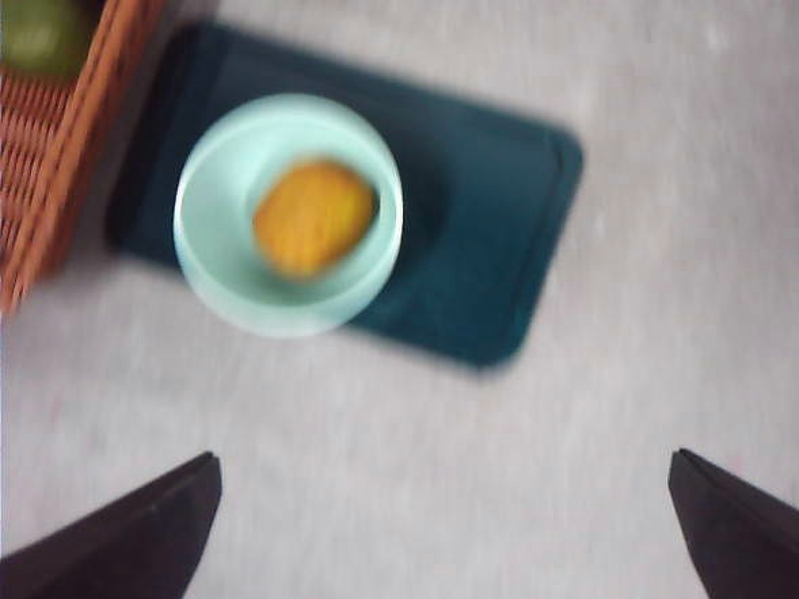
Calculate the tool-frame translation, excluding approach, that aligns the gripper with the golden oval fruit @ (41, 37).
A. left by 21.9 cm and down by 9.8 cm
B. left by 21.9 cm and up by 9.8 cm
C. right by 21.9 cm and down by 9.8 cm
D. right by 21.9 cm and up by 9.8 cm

B.

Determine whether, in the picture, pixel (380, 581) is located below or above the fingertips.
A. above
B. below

B.

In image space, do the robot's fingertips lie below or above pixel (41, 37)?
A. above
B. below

B.

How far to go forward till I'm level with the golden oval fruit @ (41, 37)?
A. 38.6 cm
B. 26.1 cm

B.

